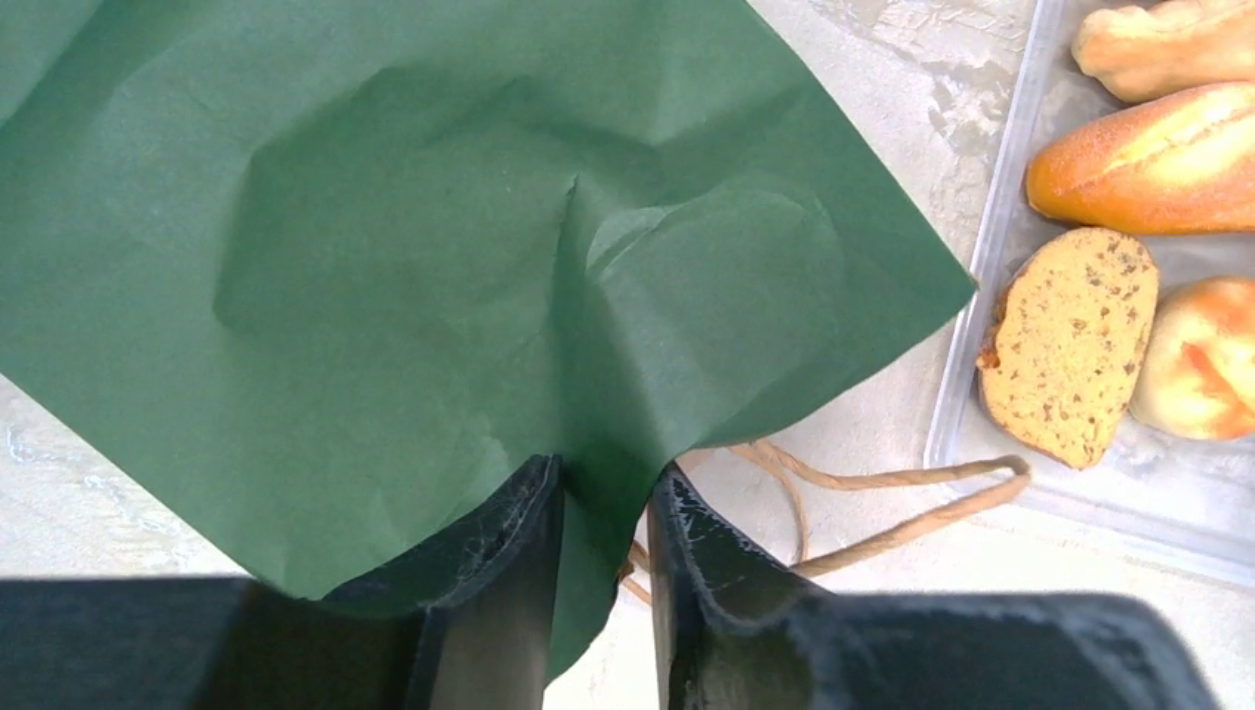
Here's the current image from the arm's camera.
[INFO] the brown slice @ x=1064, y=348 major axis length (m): 0.109
